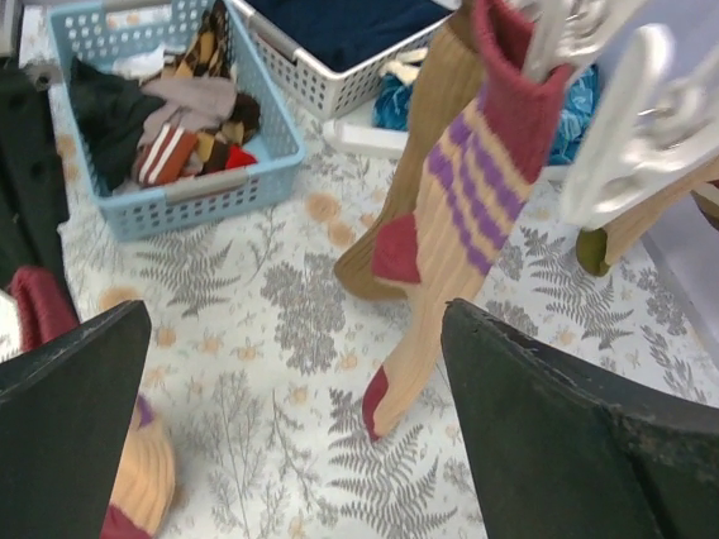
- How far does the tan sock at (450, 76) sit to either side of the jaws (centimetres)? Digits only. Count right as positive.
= 8.2
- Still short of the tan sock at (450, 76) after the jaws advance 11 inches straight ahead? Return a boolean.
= False
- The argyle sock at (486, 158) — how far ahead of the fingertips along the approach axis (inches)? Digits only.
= 3.7
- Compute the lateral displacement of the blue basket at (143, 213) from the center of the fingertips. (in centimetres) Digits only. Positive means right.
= -14.5
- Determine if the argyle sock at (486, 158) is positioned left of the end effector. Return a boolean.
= False
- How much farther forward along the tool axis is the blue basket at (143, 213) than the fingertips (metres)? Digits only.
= 0.273
